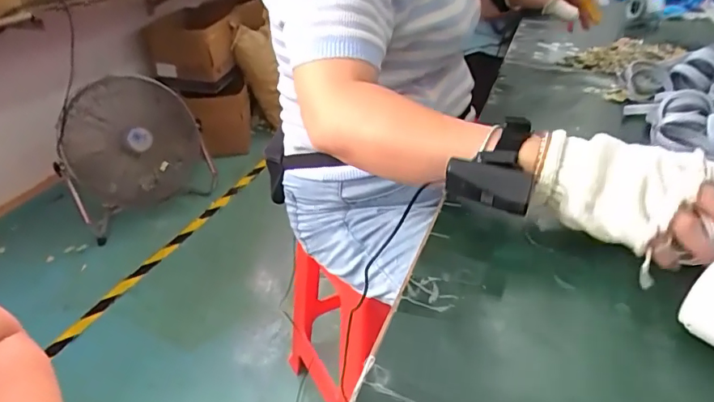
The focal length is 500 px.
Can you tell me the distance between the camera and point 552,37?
3.576ft

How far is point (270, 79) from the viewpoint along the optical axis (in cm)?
189.3

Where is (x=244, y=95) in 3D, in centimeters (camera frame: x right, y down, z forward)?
(-45.7, -43.0, 203.3)

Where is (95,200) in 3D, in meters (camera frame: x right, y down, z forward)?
(-0.886, -0.001, 1.694)

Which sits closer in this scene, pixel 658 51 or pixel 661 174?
pixel 661 174

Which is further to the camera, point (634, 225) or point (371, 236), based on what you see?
point (371, 236)

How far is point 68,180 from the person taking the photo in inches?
59.92

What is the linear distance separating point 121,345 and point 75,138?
61.9 cm

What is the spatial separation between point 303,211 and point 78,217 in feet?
3.774

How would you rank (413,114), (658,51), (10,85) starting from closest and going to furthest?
1. (413,114)
2. (658,51)
3. (10,85)

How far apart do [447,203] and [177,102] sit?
138.7cm

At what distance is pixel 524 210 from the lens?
40.1 centimetres

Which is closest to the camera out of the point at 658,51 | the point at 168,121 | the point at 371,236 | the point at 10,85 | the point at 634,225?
the point at 634,225

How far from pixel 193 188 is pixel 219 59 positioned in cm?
52.2

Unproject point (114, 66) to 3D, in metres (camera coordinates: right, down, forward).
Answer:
(-0.709, -0.394, 1.459)

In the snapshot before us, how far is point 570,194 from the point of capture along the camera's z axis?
40.5cm

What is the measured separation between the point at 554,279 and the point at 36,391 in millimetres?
366

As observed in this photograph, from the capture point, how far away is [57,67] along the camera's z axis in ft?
4.513

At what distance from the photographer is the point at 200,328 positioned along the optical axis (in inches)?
56.13

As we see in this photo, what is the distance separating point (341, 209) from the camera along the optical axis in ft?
2.468

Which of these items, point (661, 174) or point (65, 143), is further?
point (65, 143)

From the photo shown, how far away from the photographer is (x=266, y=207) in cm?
187.8

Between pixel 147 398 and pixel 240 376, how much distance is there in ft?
0.765
